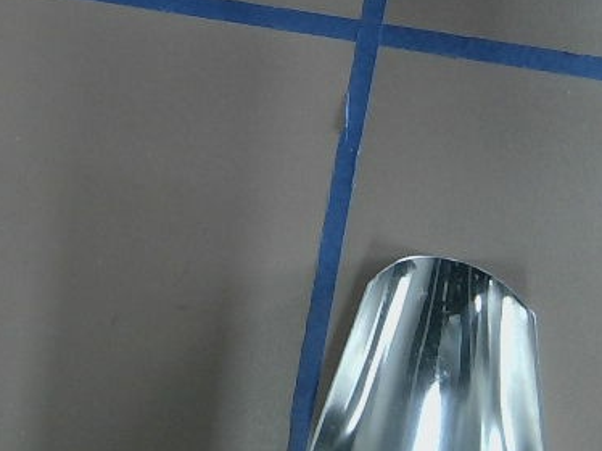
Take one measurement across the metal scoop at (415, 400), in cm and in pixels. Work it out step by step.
Real span ≈ 9.1 cm
Edge pixels: (325, 400), (540, 400)
Apparent span = 540 - 325 = 215 px
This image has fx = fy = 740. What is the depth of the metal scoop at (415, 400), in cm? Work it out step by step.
Distance = focal length × real span / apparent span = 740 × 9.1 / 215 = 31.3 cm
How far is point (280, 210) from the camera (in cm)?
33.8
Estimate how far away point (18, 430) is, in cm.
35.0
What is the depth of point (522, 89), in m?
0.328
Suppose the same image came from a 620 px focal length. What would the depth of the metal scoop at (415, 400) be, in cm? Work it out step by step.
Distance = focal length × real span / apparent span = 620 × 9.1 / 215 = 26.2 cm
